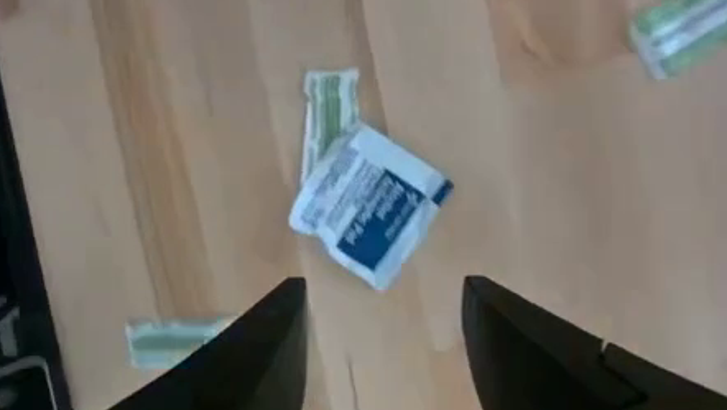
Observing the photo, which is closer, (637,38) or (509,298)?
(509,298)

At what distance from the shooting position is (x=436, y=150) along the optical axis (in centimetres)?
20.0

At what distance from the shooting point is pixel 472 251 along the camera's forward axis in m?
0.199

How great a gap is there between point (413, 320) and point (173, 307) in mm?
110

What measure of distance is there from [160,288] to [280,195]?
75 millimetres

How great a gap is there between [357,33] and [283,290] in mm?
136

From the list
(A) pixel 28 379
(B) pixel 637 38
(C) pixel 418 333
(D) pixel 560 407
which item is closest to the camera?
(D) pixel 560 407

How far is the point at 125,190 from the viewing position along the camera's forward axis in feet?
0.792

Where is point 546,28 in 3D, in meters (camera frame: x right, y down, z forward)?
(0.063, -0.060, 0.185)

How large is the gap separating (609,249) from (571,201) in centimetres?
2.1

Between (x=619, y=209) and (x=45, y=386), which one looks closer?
(x=619, y=209)

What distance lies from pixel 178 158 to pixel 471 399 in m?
0.157

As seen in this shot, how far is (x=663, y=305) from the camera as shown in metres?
0.183

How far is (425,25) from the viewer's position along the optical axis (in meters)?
0.198

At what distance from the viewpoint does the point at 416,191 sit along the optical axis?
7.86 inches

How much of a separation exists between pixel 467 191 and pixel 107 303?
0.577 feet

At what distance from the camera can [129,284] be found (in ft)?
0.802

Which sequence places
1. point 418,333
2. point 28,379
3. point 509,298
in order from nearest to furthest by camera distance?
point 509,298, point 418,333, point 28,379

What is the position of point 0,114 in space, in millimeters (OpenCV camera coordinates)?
(-181, -45, 261)

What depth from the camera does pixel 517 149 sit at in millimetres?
191

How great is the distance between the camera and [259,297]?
0.226m

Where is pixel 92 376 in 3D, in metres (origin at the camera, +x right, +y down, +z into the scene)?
(-0.133, 0.084, 0.256)

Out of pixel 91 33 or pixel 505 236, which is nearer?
pixel 505 236
